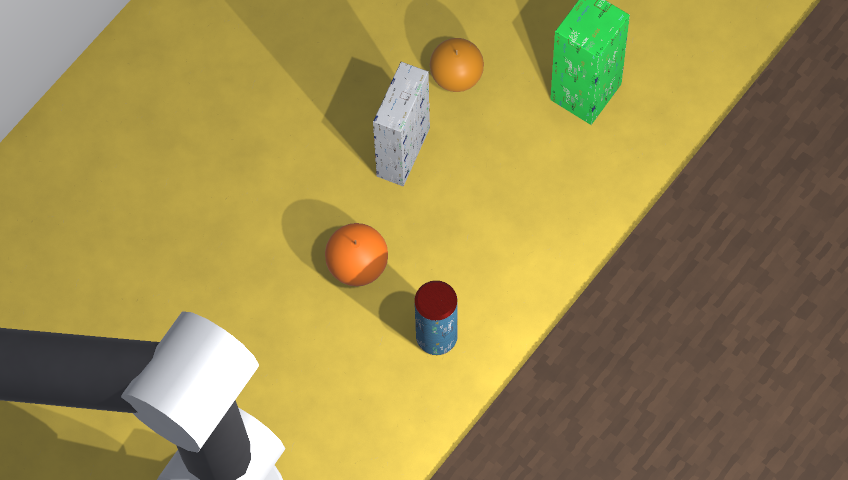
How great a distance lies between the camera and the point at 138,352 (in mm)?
3158

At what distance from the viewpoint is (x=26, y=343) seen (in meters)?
3.194

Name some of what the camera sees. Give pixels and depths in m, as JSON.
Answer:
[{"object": "box", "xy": [402, 123], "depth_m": 3.584}]

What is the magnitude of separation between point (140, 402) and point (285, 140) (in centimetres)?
72.5

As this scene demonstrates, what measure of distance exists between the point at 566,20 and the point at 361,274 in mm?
412

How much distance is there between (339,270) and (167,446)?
31.0 cm

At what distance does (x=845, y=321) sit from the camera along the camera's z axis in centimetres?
434.7

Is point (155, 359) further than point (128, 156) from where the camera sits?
No

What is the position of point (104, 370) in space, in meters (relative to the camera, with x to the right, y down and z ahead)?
(-0.352, 0.144, 3.155)

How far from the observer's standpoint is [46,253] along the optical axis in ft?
12.176

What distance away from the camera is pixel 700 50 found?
12.498 ft

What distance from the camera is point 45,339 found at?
3195 mm

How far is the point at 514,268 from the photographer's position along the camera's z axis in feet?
12.123

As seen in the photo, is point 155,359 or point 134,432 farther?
point 134,432

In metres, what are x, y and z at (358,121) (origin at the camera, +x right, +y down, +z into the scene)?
(-0.086, -0.156, 3.776)

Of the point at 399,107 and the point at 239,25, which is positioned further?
the point at 239,25

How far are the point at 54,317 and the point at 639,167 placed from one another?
78.3cm

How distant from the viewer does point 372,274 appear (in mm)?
3641
